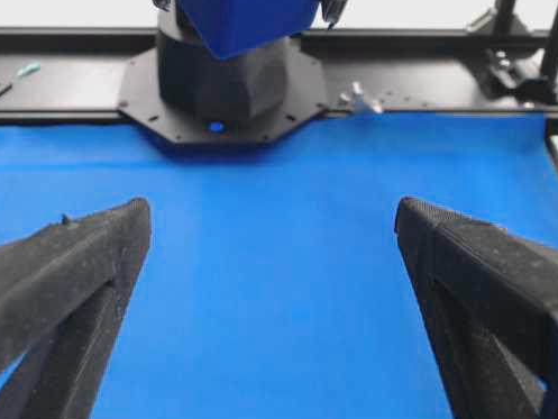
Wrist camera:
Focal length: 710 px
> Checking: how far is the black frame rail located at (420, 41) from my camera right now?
roughly 802mm
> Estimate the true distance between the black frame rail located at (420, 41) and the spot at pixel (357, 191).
roughly 267mm
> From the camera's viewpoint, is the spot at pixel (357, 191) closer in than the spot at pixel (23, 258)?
no
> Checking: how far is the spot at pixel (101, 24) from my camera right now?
roughly 830mm
